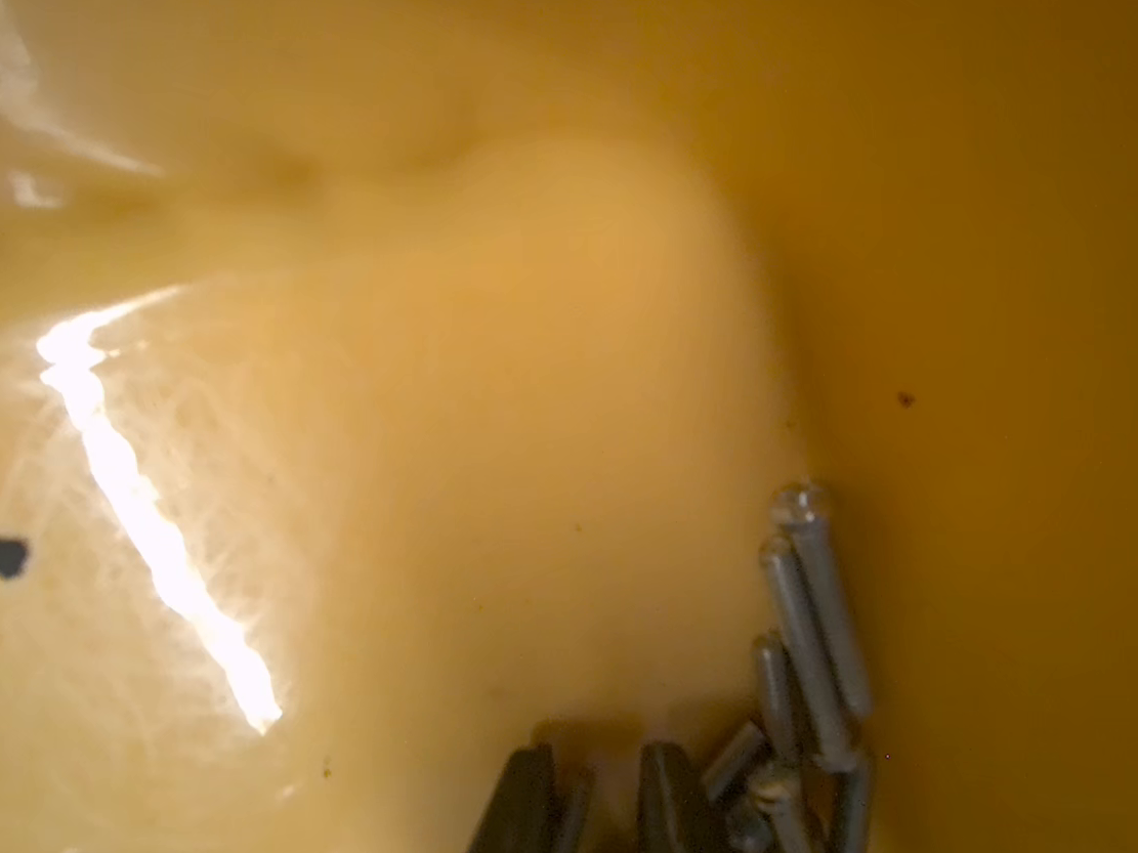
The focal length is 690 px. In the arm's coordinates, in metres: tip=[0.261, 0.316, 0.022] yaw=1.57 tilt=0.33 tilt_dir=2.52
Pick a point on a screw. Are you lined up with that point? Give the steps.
Screw: pixel (798, 510)
Spot straight below the gripper: (579, 758)
Error right in the picture ≈ 0.030 m
Error up in the picture ≈ 0.034 m
Picture right, in the arm's axes = (cos(yaw), sin(yaw)) = (cos(1.57), sin(1.57)) = (0.001, 1.000)
Picture up, in the arm's axes = (-sin(yaw), cos(yaw)) = (-1.000, 0.001)
Move = error right × picture right + error up × picture up = 0.030 × (0.001, 1.000) + 0.034 × (-1.000, 0.001) = (-0.034, 0.030) m
New position = tip + move = (0.261, 0.316) + (-0.034, 0.030) = (0.227, 0.346) m
Length of the move = √((-0.034)² + 0.030²) = 0.045 m
Lined up (within 0.02 m)? 0.045 ≥ 0.02, so no
